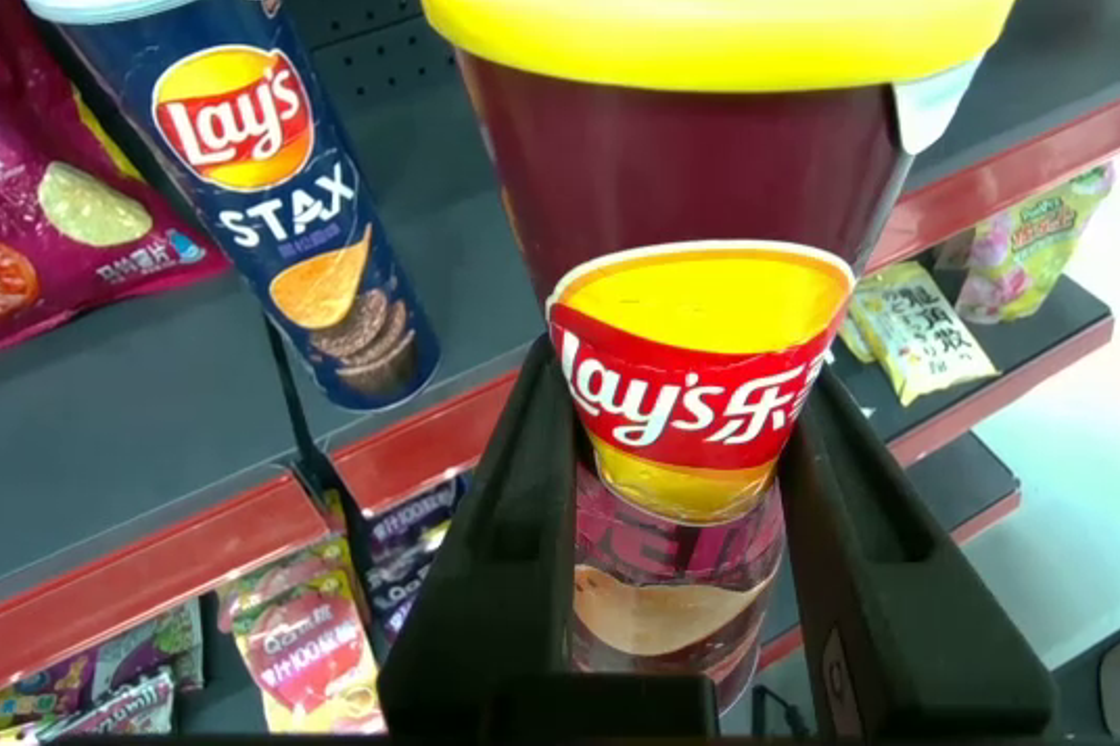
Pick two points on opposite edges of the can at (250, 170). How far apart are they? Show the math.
Real span: about 6.1 cm
Edge pixels: (196, 212), (331, 109)
Span in the image = sqrt((331 - 196)^2 + (212 - 109)^2) = 170 px
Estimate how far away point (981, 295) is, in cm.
85.2
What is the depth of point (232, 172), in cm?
23.5
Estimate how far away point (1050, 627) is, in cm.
117.0
